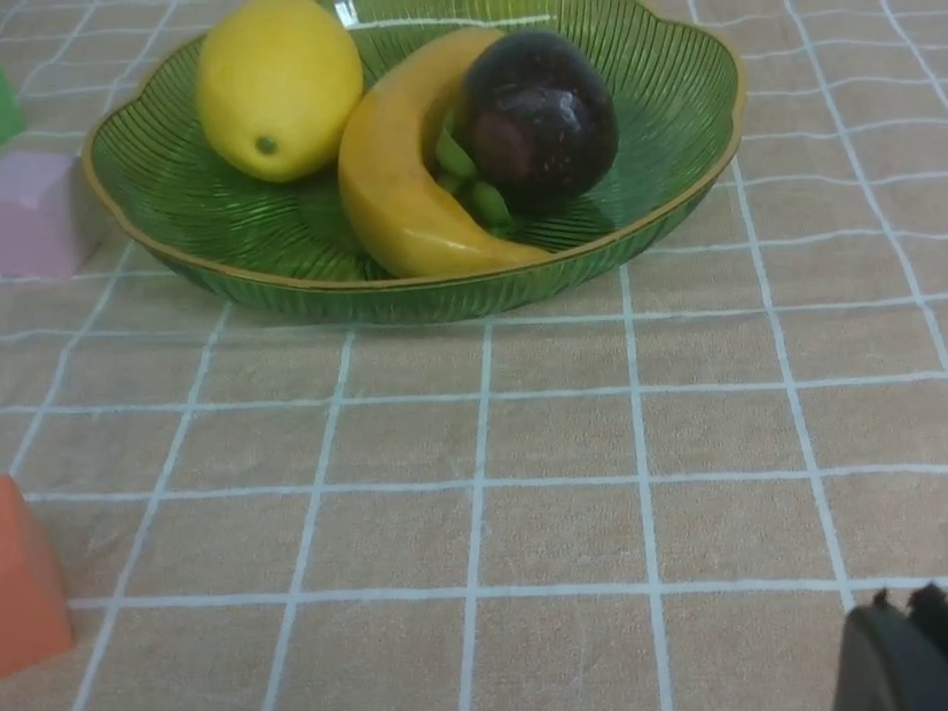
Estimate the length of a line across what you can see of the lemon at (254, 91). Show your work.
Physical size ~ 6.3 cm
Edge pixels: (195, 91), (362, 91)
Size in the image = 362 - 195 = 167 px
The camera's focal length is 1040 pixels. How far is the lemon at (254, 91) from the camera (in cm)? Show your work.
Distance = focal length * physical size / size in the image = 1040 * 6.3 / 167 = 39.2 cm
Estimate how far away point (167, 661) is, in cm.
26.5
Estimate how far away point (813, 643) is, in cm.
25.2
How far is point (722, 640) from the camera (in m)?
0.255
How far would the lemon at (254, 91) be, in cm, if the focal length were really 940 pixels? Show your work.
Distance = focal length * physical size / size in the image = 940 * 6.3 / 167 = 35.5 cm
